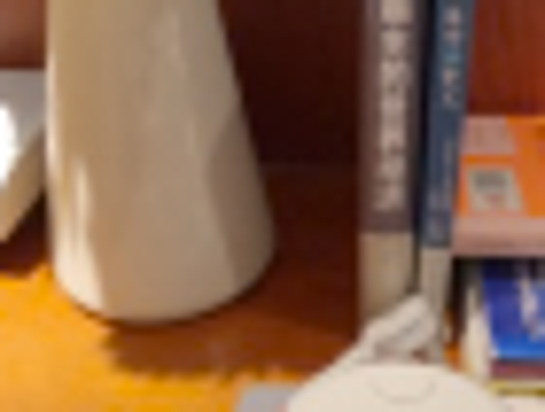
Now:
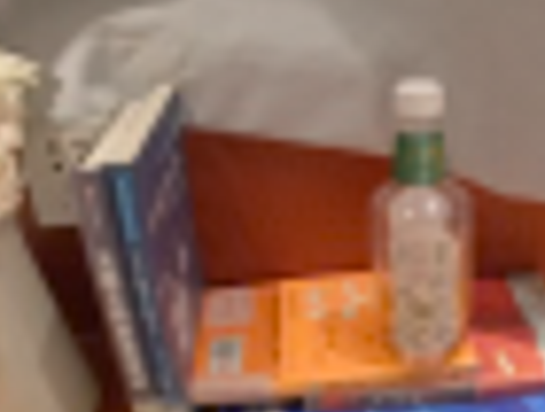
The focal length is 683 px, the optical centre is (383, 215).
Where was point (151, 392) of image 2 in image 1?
[404, 220]
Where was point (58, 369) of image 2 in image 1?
[230, 183]
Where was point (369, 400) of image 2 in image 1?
out of view
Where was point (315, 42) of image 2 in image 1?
out of view
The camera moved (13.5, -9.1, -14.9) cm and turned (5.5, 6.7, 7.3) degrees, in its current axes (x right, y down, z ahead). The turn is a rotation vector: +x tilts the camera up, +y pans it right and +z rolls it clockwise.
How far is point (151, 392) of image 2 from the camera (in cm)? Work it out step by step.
Same point in image 1: (404, 220)
Lens distortion: too large to triangulate
Depth by eye ≈ 43.6 cm
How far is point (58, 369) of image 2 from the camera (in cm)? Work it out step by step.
Same point in image 1: (230, 183)
Lens distortion: too large to triangulate
Depth by eye ≈ 47.3 cm
